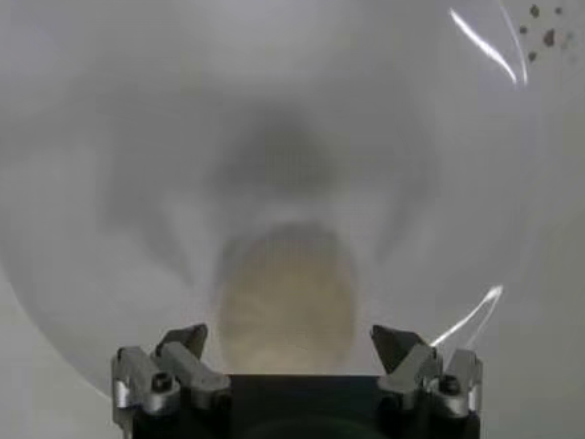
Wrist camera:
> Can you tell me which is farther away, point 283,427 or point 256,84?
point 256,84
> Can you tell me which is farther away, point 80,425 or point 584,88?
point 584,88
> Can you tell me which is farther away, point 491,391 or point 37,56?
point 491,391
